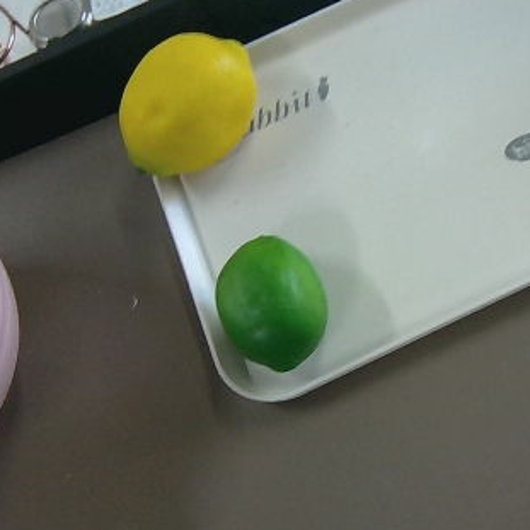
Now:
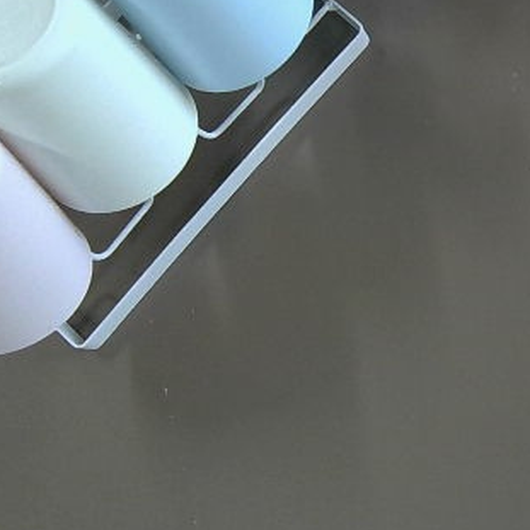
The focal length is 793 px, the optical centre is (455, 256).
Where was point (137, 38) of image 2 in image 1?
out of view
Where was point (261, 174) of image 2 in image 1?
out of view
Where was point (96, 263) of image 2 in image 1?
out of view
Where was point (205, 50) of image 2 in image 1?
out of view
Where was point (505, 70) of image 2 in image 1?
out of view
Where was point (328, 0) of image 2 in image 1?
out of view
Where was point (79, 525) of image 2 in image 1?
out of view
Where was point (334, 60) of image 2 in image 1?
out of view
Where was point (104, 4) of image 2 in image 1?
out of view
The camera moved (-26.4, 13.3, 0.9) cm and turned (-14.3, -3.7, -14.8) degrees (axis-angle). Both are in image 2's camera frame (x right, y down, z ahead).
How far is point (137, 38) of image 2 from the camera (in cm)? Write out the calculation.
In image 1: out of view, so can't triangulate
Depth ≈ 32.4 cm
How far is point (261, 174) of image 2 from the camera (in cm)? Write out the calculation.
In image 1: out of view, so can't triangulate
Depth ≈ 42.8 cm
